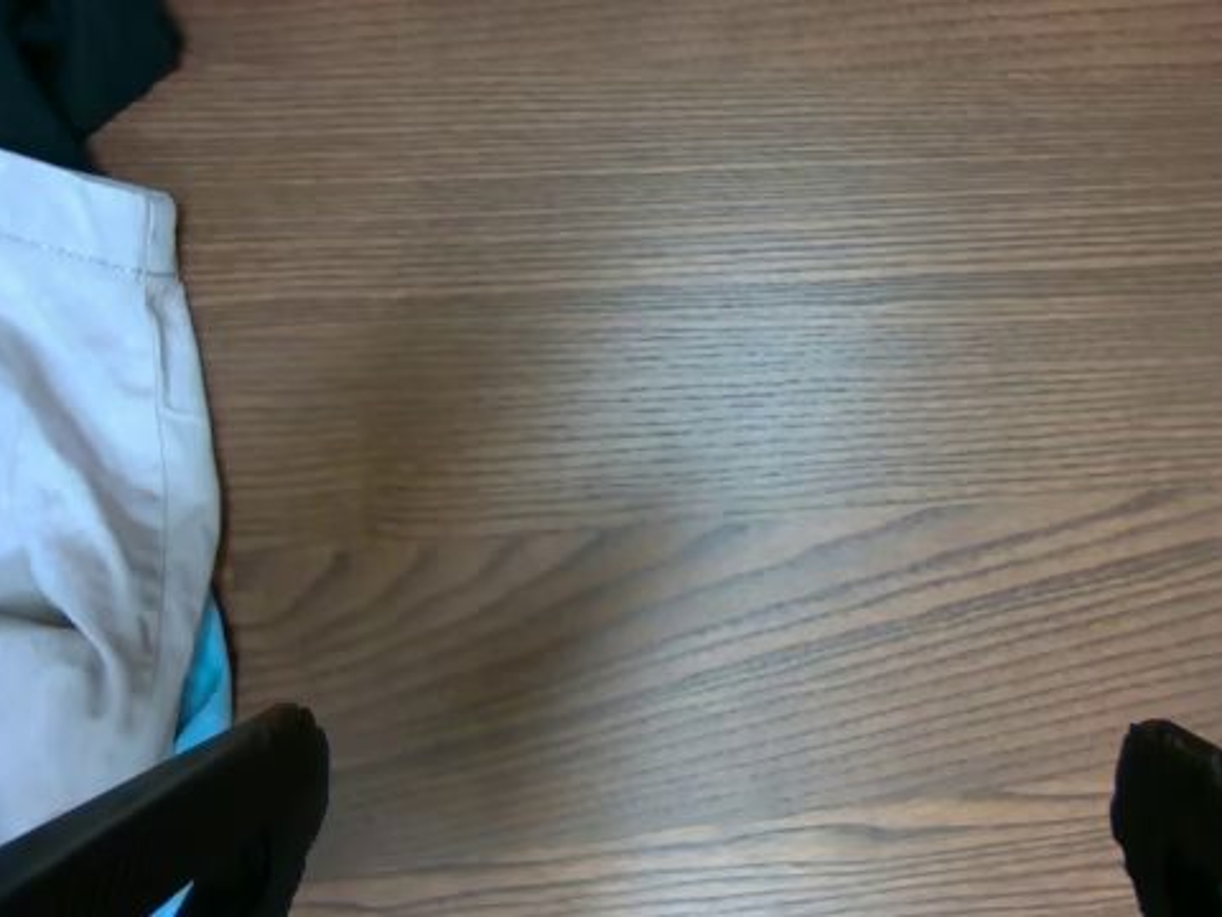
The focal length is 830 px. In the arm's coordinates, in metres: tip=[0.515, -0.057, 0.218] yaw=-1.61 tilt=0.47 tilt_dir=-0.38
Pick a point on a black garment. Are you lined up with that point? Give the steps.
Black garment: at (39, 62)
Going straight down, the gripper lands at: (623, 541)
Gap right in the image ≈ -0.187 m
Gap up in the image ≈ 0.157 m
Image right, in the arm's axes = (cos(yaw), sin(yaw)) = (cos(-1.61), sin(-1.61)) = (-0.039, -0.999)
Image up, in the arm's axes = (-sin(yaw), cos(yaw)) = (0.999, -0.039)
Move = gap right × image right + gap up × image up = -0.187 × (-0.039, -0.999) + 0.157 × (0.999, -0.039) = (0.164, 0.181) m
New position = tip + move = (0.515, -0.057) + (0.164, 0.181) = (0.679, 0.124) m
Distance to move = √(0.164² + 0.181²) = 0.244 m
Lined up (within 0.02 m)? 0.244 ≥ 0.02, so no
